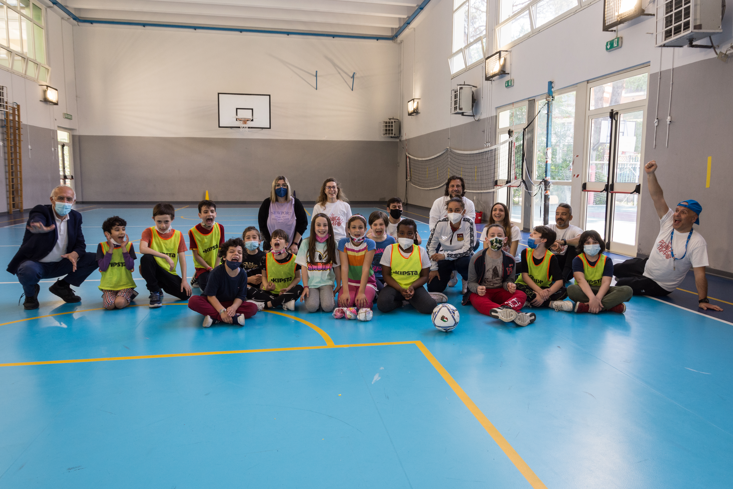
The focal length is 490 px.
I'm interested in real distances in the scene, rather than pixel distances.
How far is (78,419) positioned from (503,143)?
36.7 feet

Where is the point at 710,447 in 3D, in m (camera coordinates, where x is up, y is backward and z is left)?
(-1.01, -2.44, -1.71)

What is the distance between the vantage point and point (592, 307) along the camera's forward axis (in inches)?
190

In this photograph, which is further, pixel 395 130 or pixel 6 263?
pixel 395 130

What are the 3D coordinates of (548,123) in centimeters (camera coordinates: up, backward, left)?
(230, -934, -346)

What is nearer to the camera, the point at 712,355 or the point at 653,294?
the point at 712,355

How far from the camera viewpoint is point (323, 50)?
809 inches

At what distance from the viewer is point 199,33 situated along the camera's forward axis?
778 inches

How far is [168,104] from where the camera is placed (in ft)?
65.7

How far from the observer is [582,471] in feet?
7.39

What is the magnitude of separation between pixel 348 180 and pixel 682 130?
621 inches

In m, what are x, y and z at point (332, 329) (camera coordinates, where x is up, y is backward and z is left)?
(-0.75, -4.30, 0.30)

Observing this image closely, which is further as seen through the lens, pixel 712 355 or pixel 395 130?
pixel 395 130

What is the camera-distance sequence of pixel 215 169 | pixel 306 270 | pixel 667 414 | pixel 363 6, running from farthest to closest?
pixel 215 169 > pixel 363 6 > pixel 306 270 > pixel 667 414

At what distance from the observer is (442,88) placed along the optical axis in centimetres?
1616

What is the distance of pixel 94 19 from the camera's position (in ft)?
61.6

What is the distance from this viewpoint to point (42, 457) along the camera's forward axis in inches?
91.0

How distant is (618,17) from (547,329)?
5.97 meters

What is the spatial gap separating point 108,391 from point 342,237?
321cm

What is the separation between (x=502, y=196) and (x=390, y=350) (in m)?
9.86

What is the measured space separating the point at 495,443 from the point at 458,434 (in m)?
0.19

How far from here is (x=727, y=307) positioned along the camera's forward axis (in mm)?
4895

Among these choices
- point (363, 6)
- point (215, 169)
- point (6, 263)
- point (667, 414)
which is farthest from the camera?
point (215, 169)
